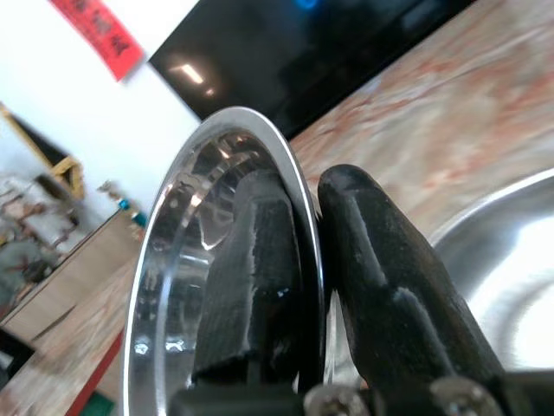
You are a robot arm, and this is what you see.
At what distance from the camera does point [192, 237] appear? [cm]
Roughly 18.1 centimetres.

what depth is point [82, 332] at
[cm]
Roughly 106.0 centimetres.

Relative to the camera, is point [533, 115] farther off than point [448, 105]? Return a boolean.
False

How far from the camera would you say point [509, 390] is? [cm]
Roughly 5.3 centimetres.

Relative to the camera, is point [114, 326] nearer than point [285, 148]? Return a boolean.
False

